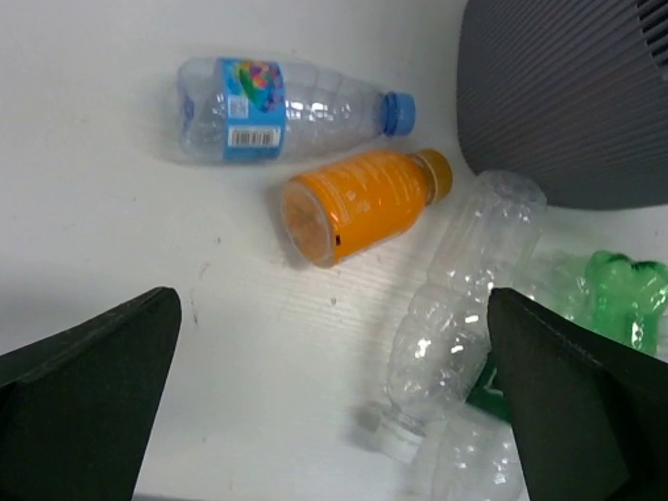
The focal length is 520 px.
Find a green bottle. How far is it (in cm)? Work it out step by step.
Location: (629, 293)
Endpoints: (589, 289), (662, 310)
Apparent size = √((662 − 589)² + (310 − 289)²) = 76 px
Real size ≈ 5.3 cm
Distance from the camera = focal length × real size / apparent size = 520 × 5.3 / 76 = 36.3 cm
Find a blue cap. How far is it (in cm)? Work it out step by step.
Location: (397, 106)
Endpoints: (398, 92), (398, 135)
Apparent size = 135 − 92 = 43 px
Real size ≈ 2.9 cm
Distance from the camera = focal length × real size / apparent size = 520 × 2.9 / 43 = 35.1 cm
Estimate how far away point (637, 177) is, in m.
0.315
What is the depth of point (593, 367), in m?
0.086
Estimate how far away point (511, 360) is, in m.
0.130
